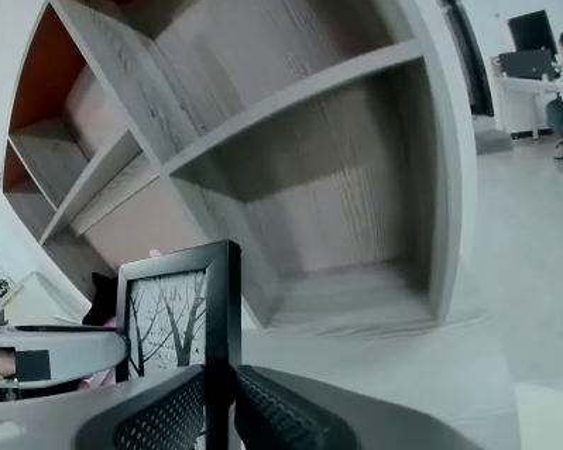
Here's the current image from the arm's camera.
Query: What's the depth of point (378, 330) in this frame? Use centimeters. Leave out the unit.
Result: 25.2
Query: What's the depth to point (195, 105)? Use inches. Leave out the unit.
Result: 11.1
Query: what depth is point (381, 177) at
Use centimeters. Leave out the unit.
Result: 29.4
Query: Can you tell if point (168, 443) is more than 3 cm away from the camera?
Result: yep
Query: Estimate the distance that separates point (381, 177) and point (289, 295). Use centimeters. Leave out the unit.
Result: 23.1
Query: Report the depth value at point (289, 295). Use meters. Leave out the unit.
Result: 0.360
